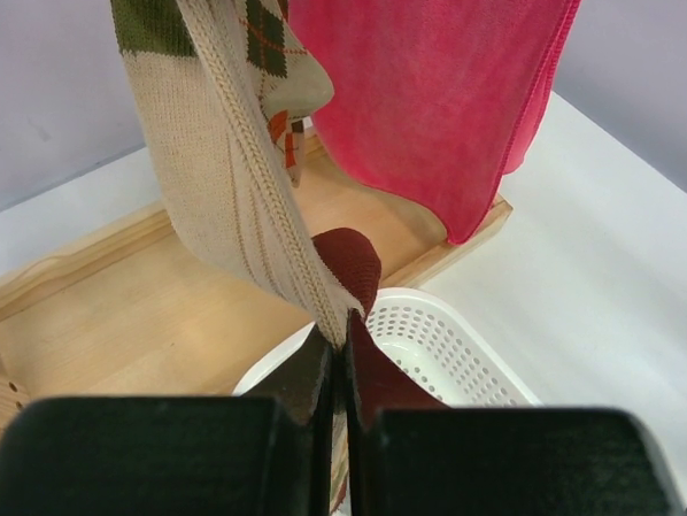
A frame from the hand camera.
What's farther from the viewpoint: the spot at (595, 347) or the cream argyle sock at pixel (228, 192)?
The spot at (595, 347).

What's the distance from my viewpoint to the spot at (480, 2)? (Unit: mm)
Around 326 millimetres.

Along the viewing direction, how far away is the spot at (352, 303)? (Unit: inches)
Around 5.6 inches.

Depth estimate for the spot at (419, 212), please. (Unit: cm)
Around 56.9 centimetres.

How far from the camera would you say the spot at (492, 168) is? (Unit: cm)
Around 41.9 centimetres.

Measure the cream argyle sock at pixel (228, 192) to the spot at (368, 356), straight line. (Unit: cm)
Around 5.3 centimetres.

